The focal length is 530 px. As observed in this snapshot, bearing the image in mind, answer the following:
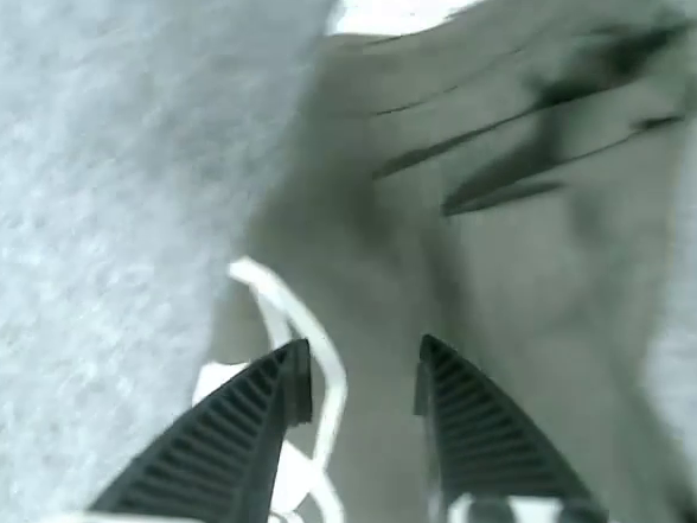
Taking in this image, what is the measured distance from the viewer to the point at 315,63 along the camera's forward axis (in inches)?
6.98

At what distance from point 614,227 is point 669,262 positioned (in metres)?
0.020

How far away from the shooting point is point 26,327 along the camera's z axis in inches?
8.22

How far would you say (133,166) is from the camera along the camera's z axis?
7.57 inches

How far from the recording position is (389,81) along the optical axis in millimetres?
175

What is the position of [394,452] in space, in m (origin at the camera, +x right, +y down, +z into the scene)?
(0.016, 0.066, 0.186)

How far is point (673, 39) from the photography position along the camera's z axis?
0.161 meters

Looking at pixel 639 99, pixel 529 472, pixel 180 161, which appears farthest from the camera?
pixel 180 161

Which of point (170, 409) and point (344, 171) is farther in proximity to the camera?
point (170, 409)

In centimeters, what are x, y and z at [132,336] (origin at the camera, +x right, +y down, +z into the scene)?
(-8.2, 2.8, 20.3)

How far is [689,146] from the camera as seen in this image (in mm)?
165

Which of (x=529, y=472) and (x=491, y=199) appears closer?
(x=529, y=472)

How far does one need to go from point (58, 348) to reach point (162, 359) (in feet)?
0.142

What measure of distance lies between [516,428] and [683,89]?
12.6 cm

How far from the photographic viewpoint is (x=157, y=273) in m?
0.197

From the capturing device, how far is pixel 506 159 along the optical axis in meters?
0.174

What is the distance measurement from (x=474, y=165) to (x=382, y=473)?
0.364ft

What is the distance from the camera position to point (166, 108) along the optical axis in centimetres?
18.7

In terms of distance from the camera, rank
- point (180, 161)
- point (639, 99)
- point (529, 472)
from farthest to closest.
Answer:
point (180, 161), point (639, 99), point (529, 472)

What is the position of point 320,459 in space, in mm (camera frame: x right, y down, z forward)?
(-10, 70, 189)

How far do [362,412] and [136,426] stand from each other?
0.091m

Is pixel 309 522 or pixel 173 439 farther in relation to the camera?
pixel 309 522
